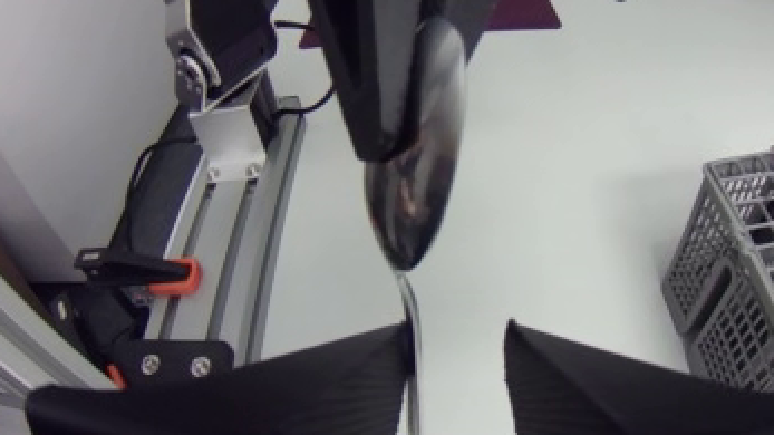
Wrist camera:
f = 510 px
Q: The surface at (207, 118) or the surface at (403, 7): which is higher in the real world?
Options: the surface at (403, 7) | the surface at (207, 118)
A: the surface at (403, 7)
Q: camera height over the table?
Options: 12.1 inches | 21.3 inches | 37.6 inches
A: 12.1 inches
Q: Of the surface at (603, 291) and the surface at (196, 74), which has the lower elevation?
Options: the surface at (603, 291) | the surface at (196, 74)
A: the surface at (603, 291)
